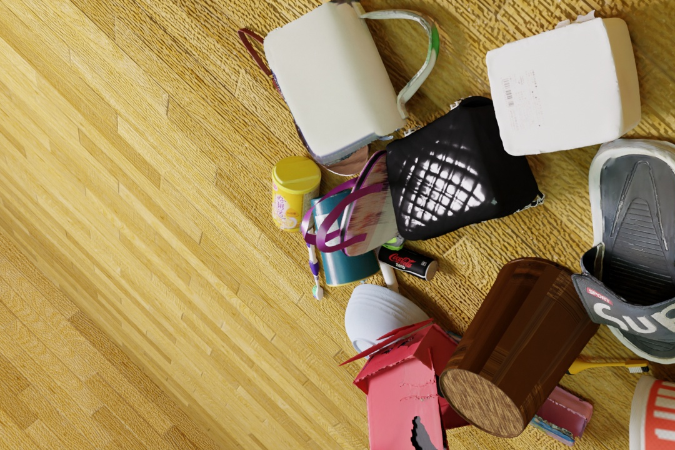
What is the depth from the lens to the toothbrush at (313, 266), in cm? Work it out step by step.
Edge pixels: (312, 243), (319, 300)
Real size across the view ≈ 9.7 cm
Size in the image = √((319 − 312)² + (300 − 243)²) = 57 px
Focal length ≈ 570 px
Distance = focal length × real size / size in the image = 570 × 9.7 / 57 = 97.0 cm
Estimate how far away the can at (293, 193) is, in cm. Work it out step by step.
Edge pixels: (296, 156), (296, 231)
Real size across the view ≈ 10.9 cm
Size in the image = 231 − 156 = 75 px
Distance = focal length × real size / size in the image = 570 × 10.9 / 75 = 82.8 cm
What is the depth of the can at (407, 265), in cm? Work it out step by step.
Edge pixels: (379, 250), (436, 271)
Real size across the view ≈ 8.4 cm
Size in the image = √((436 − 379)² + (271 − 250)²) = 61 px
Distance = focal length × real size / size in the image = 570 × 8.4 / 61 = 78.5 cm
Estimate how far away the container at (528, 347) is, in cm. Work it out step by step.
Edge pixels: (569, 271), (462, 417)
Real size across the view ≈ 20.4 cm
Size in the image = √((569 − 462)² + (417 − 271)²) = 181 px
Distance = focal length × real size / size in the image = 570 × 20.4 / 181 = 64.2 cm
